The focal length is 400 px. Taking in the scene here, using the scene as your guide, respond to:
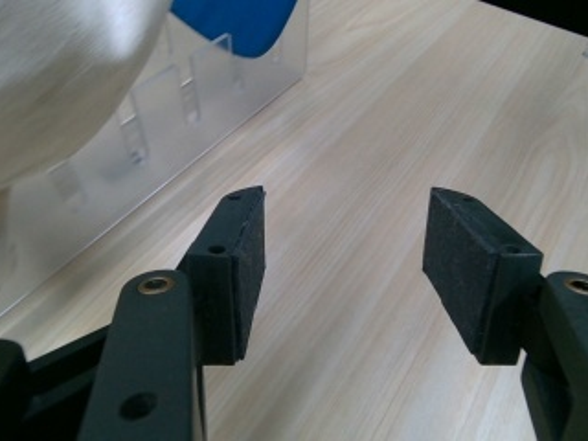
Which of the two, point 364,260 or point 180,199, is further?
point 180,199

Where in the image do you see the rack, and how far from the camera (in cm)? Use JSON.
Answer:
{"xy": [206, 78], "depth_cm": 22.3}

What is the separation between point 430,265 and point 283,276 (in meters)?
0.108

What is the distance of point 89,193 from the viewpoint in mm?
198

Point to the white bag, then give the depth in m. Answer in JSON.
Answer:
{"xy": [22, 83], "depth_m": 0.084}

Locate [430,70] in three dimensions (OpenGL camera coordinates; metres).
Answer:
(0.114, 0.124, -0.323)

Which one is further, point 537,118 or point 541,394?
point 537,118

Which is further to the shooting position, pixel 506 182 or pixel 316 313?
pixel 506 182

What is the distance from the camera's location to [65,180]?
18.4 centimetres

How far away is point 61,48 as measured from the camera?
85 millimetres

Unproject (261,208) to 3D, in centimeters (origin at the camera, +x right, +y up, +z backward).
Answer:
(-0.9, 0.3, -11.7)

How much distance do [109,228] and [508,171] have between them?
0.248 meters

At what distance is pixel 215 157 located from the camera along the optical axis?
0.259m

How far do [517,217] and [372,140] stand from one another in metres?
0.105

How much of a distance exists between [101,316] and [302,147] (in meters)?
0.153

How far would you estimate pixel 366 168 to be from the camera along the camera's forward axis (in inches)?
10.09

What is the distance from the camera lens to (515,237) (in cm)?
8.0

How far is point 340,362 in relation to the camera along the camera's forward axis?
7.21 inches

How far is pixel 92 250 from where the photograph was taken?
217mm
